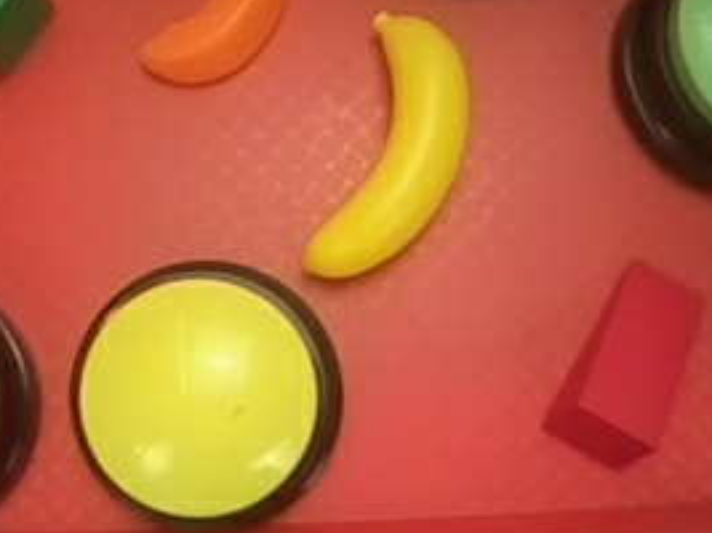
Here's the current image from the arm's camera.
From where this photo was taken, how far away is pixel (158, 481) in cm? 25 centimetres.
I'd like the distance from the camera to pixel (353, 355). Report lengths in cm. 29 centimetres.
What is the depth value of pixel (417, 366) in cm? 29 centimetres.
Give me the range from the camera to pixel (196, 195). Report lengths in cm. 30 centimetres.
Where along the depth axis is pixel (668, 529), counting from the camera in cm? 28 centimetres.
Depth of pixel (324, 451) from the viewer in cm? 27 centimetres.
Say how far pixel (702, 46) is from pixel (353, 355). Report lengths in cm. 15 centimetres.
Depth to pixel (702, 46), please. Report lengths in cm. 28 centimetres.
